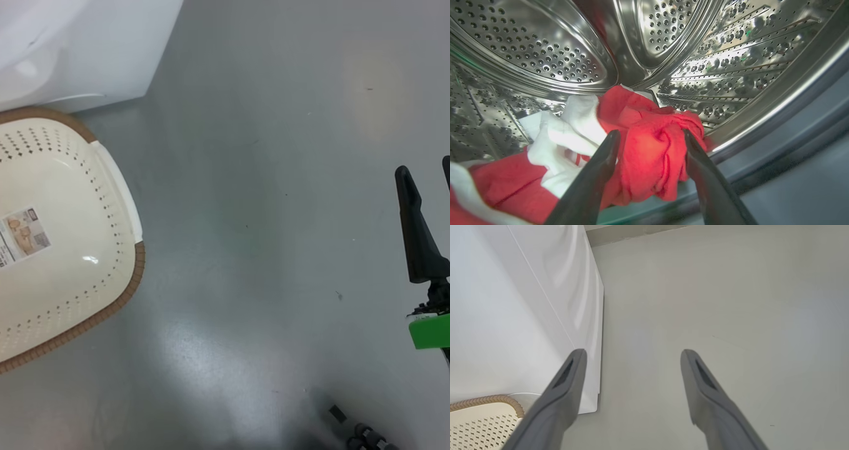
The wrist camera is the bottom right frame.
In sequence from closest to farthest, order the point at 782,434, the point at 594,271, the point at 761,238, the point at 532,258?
the point at 532,258 → the point at 782,434 → the point at 594,271 → the point at 761,238

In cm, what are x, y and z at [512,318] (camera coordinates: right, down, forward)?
(-16.2, -2.3, 27.1)

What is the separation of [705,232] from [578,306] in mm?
691

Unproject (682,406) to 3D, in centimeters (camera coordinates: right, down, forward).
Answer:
(6.3, 13.3, 47.2)

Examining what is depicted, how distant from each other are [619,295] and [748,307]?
14.81 inches

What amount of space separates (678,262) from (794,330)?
0.423m

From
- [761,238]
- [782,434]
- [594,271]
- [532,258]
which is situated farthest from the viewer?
[761,238]

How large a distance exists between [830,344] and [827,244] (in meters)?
0.408

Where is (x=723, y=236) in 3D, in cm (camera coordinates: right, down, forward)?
(26.9, -36.9, 90.0)

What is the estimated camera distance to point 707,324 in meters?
0.615

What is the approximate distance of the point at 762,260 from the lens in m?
0.756

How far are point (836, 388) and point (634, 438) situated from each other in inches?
15.00

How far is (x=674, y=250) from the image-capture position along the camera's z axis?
0.893m

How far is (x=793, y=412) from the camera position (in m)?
0.445

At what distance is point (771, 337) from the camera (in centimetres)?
55.9

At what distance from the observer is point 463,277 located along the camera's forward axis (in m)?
0.226

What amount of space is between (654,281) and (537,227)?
1.590 ft

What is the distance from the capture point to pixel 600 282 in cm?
74.5

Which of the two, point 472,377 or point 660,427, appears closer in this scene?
point 472,377

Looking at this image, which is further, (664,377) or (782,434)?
(664,377)

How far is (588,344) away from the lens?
486 mm

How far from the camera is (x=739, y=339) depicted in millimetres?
571

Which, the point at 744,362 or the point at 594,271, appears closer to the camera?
the point at 744,362
